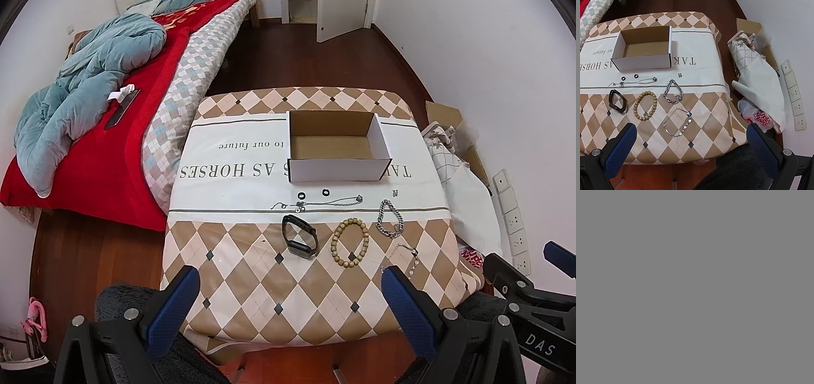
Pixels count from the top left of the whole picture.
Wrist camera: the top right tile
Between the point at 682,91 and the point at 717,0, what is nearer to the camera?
the point at 682,91

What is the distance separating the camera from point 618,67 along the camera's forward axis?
0.357m

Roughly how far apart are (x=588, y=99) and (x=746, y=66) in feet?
2.629

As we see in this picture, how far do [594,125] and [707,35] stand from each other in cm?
50.8

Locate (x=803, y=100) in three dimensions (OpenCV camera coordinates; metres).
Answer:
(0.616, 0.047, 0.573)

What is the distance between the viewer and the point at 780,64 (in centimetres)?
75.1

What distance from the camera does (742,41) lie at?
798 mm

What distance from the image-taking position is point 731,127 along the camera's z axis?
0.368m

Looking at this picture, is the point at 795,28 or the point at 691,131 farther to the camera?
the point at 795,28

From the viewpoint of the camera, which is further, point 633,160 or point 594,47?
point 594,47

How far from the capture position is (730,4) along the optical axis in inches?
51.38

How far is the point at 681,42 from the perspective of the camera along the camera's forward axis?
0.440 m

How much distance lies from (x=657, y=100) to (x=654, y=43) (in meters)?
0.214

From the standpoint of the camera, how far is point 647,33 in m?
0.385

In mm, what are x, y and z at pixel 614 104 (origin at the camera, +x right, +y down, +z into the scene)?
(-248, 31, 339)

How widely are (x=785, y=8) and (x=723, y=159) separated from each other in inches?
37.18

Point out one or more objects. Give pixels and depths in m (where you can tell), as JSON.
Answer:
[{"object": "tabletop", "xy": [671, 146], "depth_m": 0.325}, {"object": "wooden bead bracelet", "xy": [645, 105]}, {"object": "thin necklace", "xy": [634, 82]}, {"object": "black watch band", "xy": [617, 101]}, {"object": "open cardboard box", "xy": [643, 65], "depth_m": 0.367}, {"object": "thin silver bracelet", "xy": [677, 123]}]

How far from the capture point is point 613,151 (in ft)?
0.220
